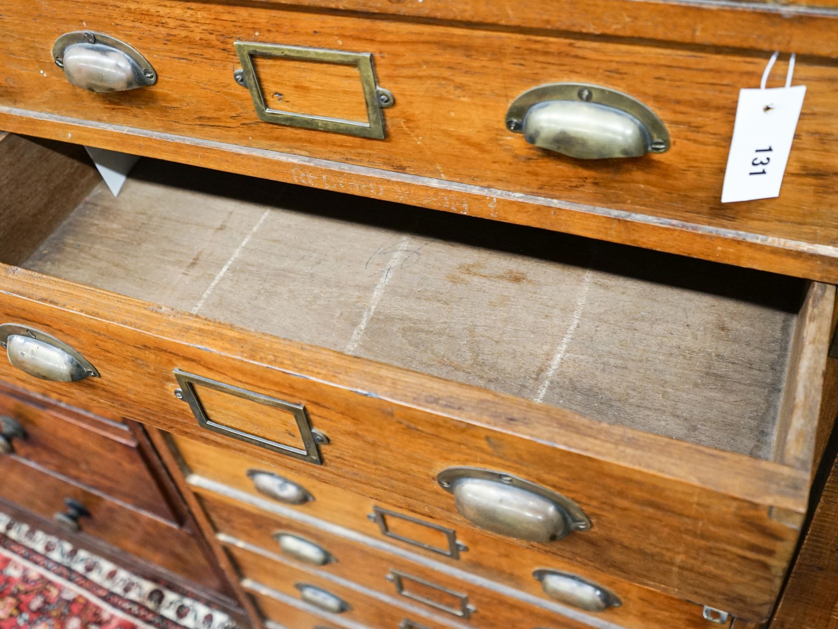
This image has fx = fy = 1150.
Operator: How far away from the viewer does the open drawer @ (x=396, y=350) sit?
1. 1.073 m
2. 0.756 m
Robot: 2. 0.756 m
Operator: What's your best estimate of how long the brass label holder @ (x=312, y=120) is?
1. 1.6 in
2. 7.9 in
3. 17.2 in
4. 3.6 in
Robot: 4. 3.6 in
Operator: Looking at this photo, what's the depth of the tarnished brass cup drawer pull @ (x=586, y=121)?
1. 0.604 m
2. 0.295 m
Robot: 1. 0.604 m
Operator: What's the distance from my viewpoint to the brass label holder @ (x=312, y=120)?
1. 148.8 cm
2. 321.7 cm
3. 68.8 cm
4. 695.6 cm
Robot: 3. 68.8 cm
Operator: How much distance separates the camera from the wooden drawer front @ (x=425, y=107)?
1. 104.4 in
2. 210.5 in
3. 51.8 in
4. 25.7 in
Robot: 4. 25.7 in
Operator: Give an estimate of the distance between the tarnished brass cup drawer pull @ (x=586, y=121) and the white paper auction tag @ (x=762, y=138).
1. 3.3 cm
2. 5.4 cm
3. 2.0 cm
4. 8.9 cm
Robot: 4. 8.9 cm
